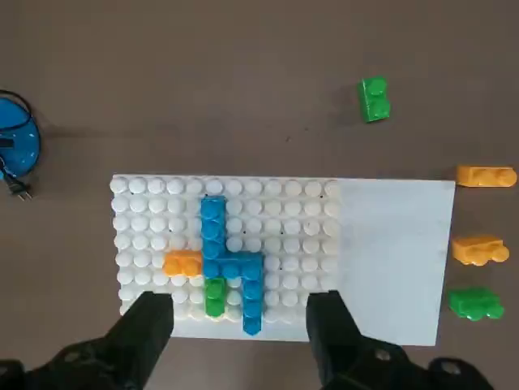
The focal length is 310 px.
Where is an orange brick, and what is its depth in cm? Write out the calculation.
Location: (478, 249)
Opposite edges: (479, 236), (482, 265)
Size in pixels = sqrt((482 - 479)^2 + (265 - 236)^2) = 29 px
Physical size ≈ 4.9 cm
Distance from the camera = focal length * physical size / size in pixels = 310 * 4.9 / 29 = 52.4 cm
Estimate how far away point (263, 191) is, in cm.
50.3
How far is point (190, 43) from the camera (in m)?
0.50
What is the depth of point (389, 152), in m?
0.51
